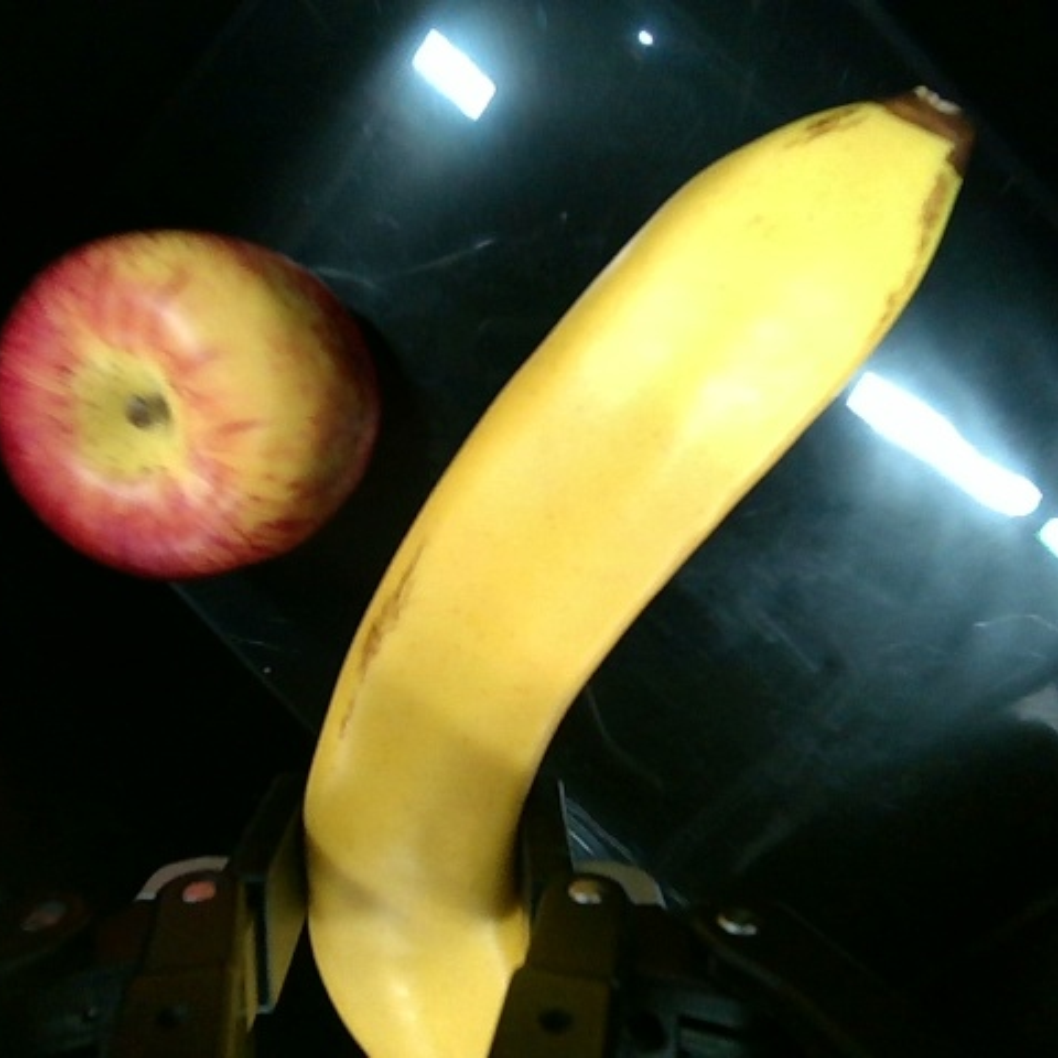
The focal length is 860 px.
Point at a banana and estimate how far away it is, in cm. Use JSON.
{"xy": [638, 486], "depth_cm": 11.7}
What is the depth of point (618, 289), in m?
0.12
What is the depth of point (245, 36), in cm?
20.5
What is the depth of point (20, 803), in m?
0.17
